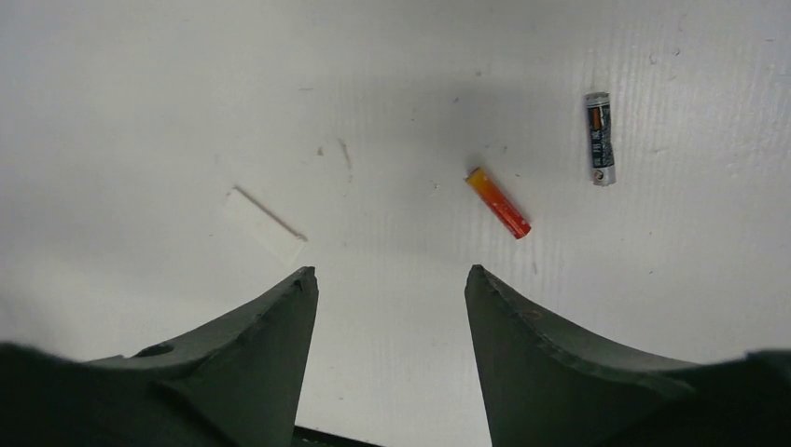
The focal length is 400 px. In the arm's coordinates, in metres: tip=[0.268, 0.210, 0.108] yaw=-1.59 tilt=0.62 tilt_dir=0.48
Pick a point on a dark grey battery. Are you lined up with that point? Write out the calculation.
Dark grey battery: pixel (597, 100)
Spot straight below the gripper: (446, 206)
Offset right in the image ≈ 0.070 m
Offset up in the image ≈ 0.059 m
Image right, in the arm's axes = (cos(yaw), sin(yaw)) = (cos(-1.59), sin(-1.59)) = (-0.019, -1.000)
Image up, in the arm's axes = (-sin(yaw), cos(yaw)) = (1.000, -0.019)
Move = offset right · image right + offset up · image up = 0.070 · (-0.019, -1.000) + 0.059 · (1.000, -0.019) = (0.058, -0.071) m
Target = tip + move = (0.268, 0.210) + (0.058, -0.071) = (0.326, 0.139) m
Length of the move = √(0.058² + (-0.071)²) = 0.092 m
Lined up (within 0.02 m)? 0.092 ≥ 0.02, so no
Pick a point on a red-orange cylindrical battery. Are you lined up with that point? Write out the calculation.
Red-orange cylindrical battery: pixel (478, 181)
Spot straight below the gripper: (446, 206)
Offset right in the image ≈ 0.019 m
Offset up in the image ≈ 0.017 m
Image right, in the arm's axes = (cos(yaw), sin(yaw)) = (cos(-1.59), sin(-1.59)) = (-0.019, -1.000)
Image up, in the arm's axes = (-sin(yaw), cos(yaw)) = (1.000, -0.019)
Move = offset right · image right + offset up · image up = 0.019 · (-0.019, -1.000) + 0.017 · (1.000, -0.019) = (0.017, -0.019) m
Target = tip + move = (0.268, 0.210) + (0.017, -0.019) = (0.285, 0.191) m
Length of the move = √(0.017² + (-0.019)²) = 0.025 m
Lined up (within 0.02 m)? 0.025 ≥ 0.02, so no
